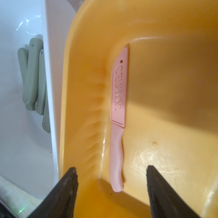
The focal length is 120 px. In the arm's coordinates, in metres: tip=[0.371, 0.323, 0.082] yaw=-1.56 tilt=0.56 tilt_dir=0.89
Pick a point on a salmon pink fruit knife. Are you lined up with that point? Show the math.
Salmon pink fruit knife: at (117, 121)
Going straight down, the gripper lands at: (133, 144)
Error right in the image ≈ -0.021 m
Error up in the image ≈ 0.026 m
Image right, in the arm's axes = (cos(yaw), sin(yaw)) = (cos(-1.56), sin(-1.56)) = (0.011, -1.000)
Image up, in the arm's axes = (-sin(yaw), cos(yaw)) = (1.000, 0.011)
Move = error right × image right + error up × image up = -0.021 × (0.011, -1.000) + 0.026 × (1.000, 0.011) = (0.026, 0.021) m
New position = tip + move = (0.371, 0.323) + (0.026, 0.021) = (0.397, 0.344) m
Distance to move = √(0.026² + 0.021²) = 0.033 m
Lined up (within 0.02 m)? 0.033 ≥ 0.02, so no
